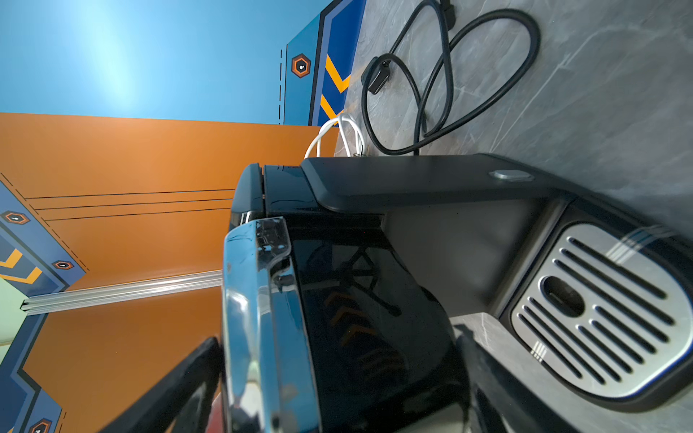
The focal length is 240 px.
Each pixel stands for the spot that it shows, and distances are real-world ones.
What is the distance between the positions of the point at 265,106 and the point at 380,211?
1.830 ft

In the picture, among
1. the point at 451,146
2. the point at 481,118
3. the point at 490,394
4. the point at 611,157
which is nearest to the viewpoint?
the point at 490,394

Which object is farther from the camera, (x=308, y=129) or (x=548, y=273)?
(x=308, y=129)

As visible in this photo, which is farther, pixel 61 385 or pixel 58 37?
pixel 61 385

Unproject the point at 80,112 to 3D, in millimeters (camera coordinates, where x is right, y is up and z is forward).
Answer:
(-536, 190, 502)

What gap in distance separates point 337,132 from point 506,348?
0.596 metres

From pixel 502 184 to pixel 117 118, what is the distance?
71.9cm

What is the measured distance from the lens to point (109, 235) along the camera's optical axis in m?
0.714

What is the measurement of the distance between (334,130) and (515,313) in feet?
1.935

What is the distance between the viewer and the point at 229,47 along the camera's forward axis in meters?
0.501

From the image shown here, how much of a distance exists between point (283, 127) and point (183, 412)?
25.25 inches

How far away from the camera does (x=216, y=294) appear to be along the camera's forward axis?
95.8 centimetres

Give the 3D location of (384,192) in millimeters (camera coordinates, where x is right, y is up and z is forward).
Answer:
(27, 10, 144)

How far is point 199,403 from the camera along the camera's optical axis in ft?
0.253

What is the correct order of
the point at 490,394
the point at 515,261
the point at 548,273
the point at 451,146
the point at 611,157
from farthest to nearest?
1. the point at 451,146
2. the point at 515,261
3. the point at 548,273
4. the point at 611,157
5. the point at 490,394

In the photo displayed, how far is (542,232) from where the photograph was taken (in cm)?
18.9

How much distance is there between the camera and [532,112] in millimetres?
209

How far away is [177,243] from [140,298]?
0.899ft

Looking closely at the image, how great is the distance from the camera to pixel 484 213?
168 mm

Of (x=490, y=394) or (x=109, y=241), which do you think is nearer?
(x=490, y=394)

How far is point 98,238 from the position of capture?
711 mm

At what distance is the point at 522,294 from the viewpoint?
0.681 ft

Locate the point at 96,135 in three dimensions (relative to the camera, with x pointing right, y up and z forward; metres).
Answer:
(-0.538, 0.158, 0.538)
